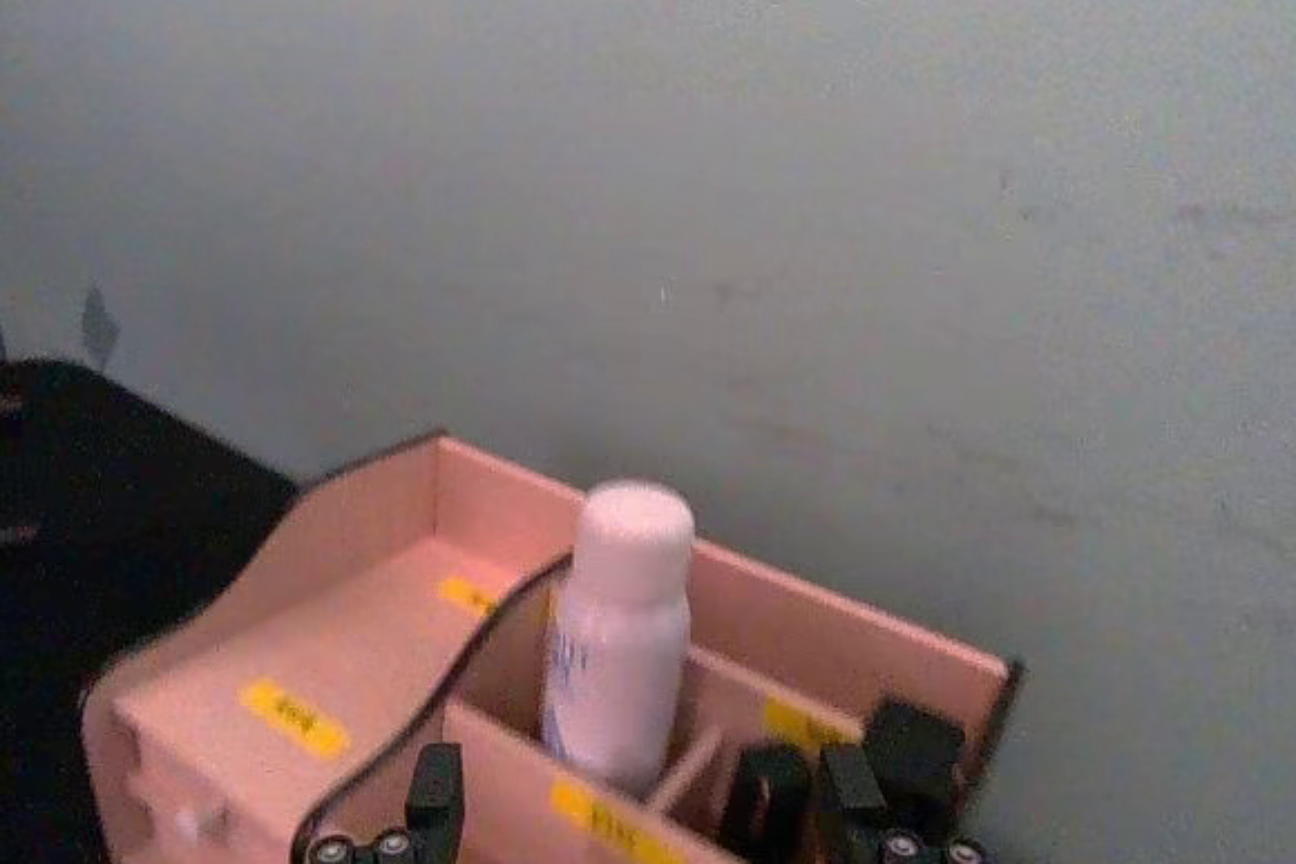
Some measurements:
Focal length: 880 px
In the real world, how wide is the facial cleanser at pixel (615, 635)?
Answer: 0.043 m, roughly.
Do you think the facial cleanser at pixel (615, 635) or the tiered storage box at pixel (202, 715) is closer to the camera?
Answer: The facial cleanser is nearer the lens.
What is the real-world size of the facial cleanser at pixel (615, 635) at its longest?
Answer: I make the facial cleanser at pixel (615, 635) about 0.098 m.
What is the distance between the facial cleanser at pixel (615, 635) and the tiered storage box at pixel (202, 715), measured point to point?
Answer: roughly 0.162 m
